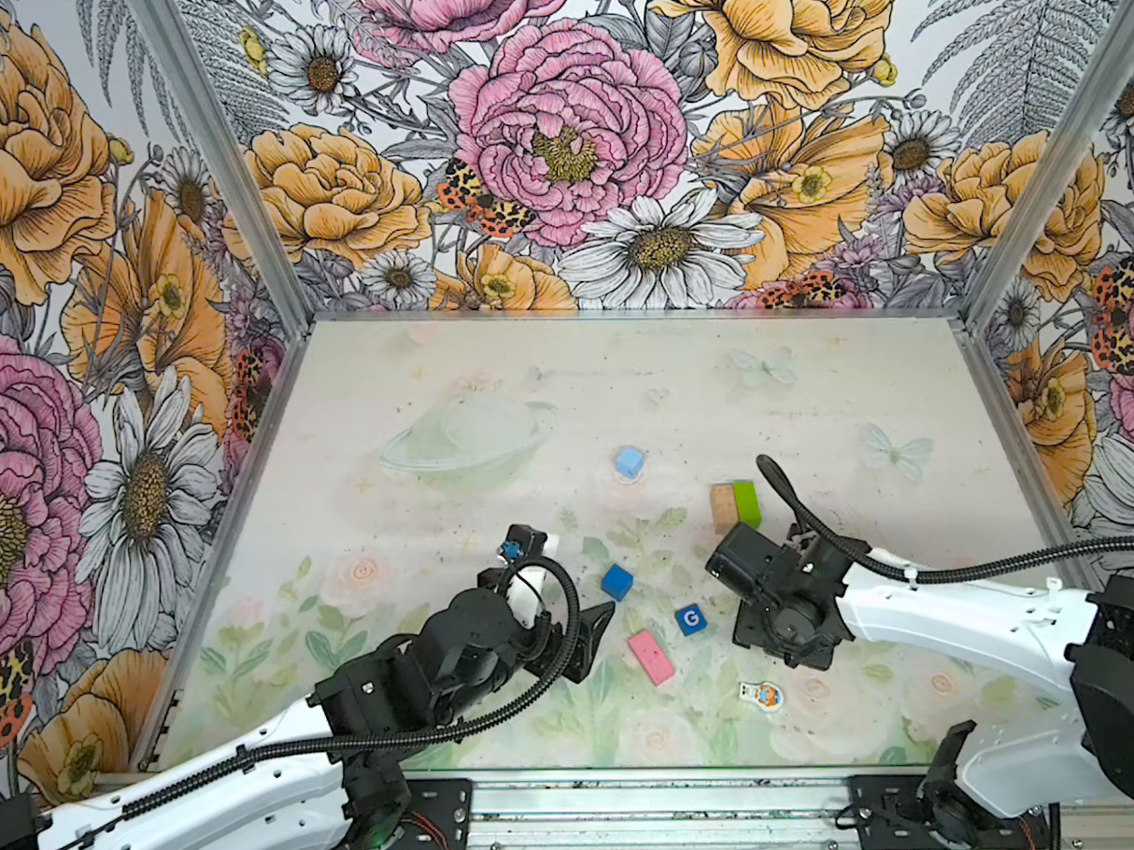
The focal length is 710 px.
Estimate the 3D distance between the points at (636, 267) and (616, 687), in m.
0.663
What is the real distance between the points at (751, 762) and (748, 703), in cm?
6.0
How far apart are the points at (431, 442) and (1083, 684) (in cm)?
86.7
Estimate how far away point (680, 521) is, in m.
0.989
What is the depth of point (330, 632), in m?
0.886
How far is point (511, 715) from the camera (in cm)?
52.9
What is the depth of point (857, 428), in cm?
109.5
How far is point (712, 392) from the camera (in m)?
1.151
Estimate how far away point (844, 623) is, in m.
0.594
